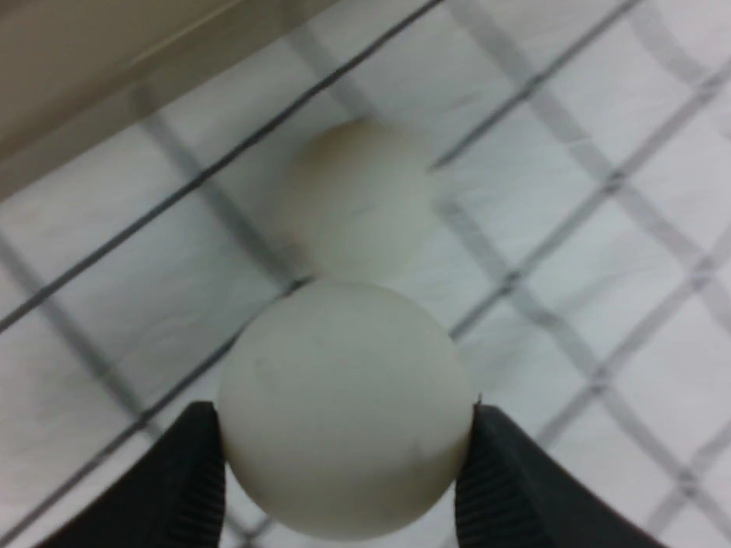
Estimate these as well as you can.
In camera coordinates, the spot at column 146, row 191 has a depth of 159 mm.
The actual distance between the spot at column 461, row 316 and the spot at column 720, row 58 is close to 112 mm.
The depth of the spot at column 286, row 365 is 114 mm.
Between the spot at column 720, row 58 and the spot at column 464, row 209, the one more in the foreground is the spot at column 464, row 209.
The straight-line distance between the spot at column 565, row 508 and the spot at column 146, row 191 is 115 mm.
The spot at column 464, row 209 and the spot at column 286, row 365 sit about 80 mm from each other.
